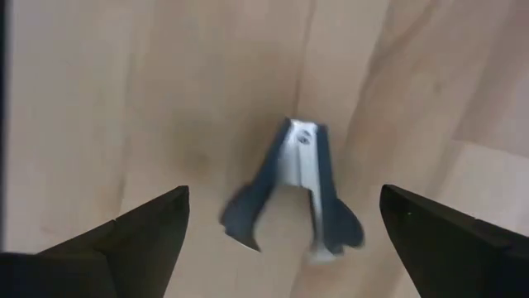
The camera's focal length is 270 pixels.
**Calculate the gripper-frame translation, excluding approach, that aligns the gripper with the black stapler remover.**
0.003 m right and 0.012 m up, roughly.

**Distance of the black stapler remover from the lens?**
Its depth is about 0.110 m.

